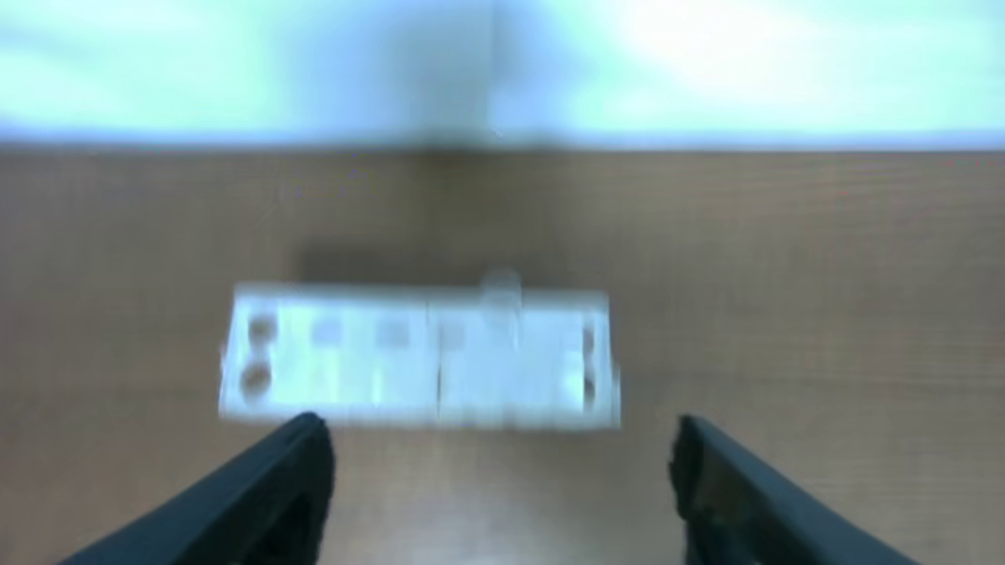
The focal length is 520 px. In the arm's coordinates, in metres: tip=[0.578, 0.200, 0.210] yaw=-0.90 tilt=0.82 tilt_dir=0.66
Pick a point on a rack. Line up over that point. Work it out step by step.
Rack: at (418, 353)
Where the gripper would land: (496, 456)
Offset right in the picture ≈ -0.038 m
Offset up in the picture ≈ 0.043 m
Picture right, in the arm's axes = (cos(yaw), sin(yaw)) = (cos(-0.90), sin(-0.90)) = (0.622, -0.783)
Picture up, in the arm's axes = (-sin(yaw), cos(yaw)) = (0.783, 0.622)
Move = offset right · picture right + offset up · picture up = -0.038 · (0.622, -0.783) + 0.043 · (0.783, 0.622) = (0.010, 0.056) m
Goal = tip + move = (0.578, 0.200) + (0.010, 0.056) = (0.588, 0.256) m
Length of the move = √(0.010² + 0.056²) = 0.057 m
Lined up before moving (within 0.02 m)? 0.057 ≥ 0.02, so no
